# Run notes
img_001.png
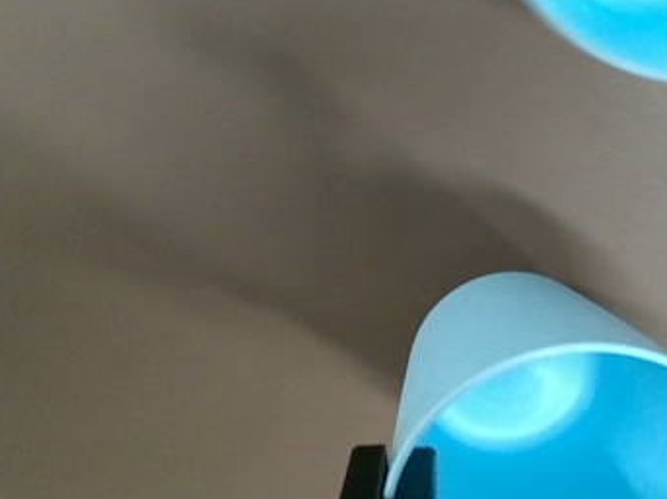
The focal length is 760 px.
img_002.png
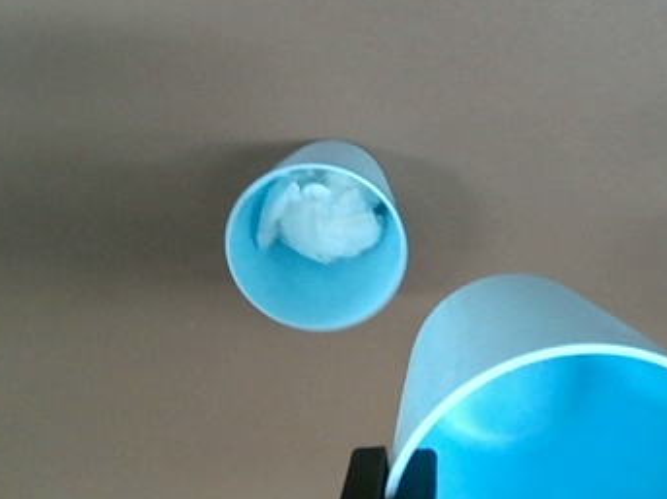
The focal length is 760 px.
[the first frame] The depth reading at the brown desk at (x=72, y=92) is twenty-four centimetres.
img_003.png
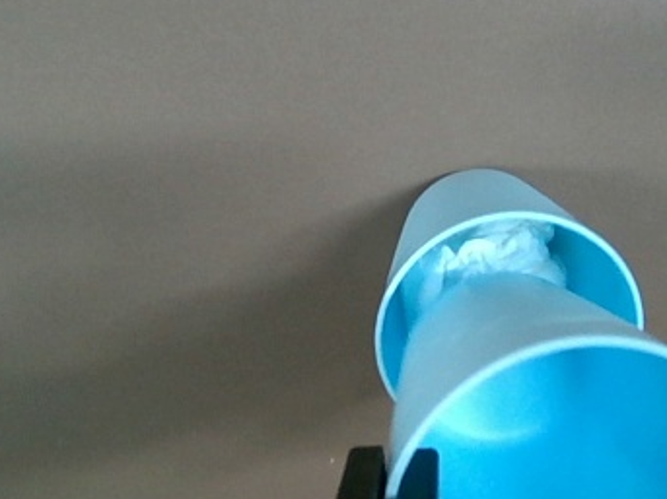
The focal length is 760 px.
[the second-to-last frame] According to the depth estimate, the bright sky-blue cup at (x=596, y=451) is twenty centimetres from the camera.
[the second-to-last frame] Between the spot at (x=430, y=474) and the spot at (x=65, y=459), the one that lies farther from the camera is the spot at (x=65, y=459).
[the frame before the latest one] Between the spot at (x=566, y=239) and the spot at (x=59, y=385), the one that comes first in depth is the spot at (x=566, y=239).
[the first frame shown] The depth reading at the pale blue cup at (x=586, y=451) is twenty-one centimetres.
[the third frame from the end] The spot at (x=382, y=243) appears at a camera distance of twenty-three centimetres.
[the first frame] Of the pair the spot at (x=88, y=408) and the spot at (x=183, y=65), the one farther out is the spot at (x=88, y=408).
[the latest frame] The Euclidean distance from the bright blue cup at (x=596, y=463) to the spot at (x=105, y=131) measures twenty centimetres.
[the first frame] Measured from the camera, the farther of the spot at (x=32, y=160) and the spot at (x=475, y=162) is the spot at (x=32, y=160).
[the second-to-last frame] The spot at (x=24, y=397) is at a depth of forty-six centimetres.
